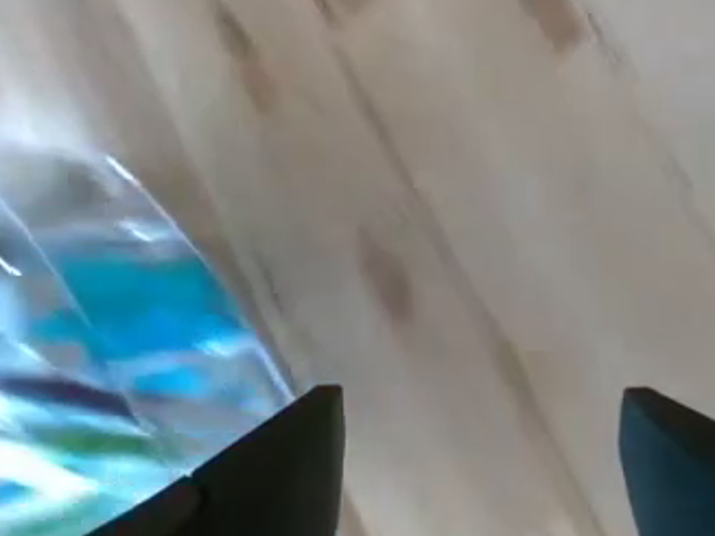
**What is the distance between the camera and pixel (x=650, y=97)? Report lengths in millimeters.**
221 mm

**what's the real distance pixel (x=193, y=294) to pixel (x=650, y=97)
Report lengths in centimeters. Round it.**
21 cm

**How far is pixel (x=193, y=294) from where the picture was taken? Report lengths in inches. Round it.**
13 in

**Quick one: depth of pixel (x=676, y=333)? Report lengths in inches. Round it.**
9 in

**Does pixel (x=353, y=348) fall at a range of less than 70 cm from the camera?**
yes

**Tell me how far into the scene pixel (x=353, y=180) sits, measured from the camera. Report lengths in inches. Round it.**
11 in

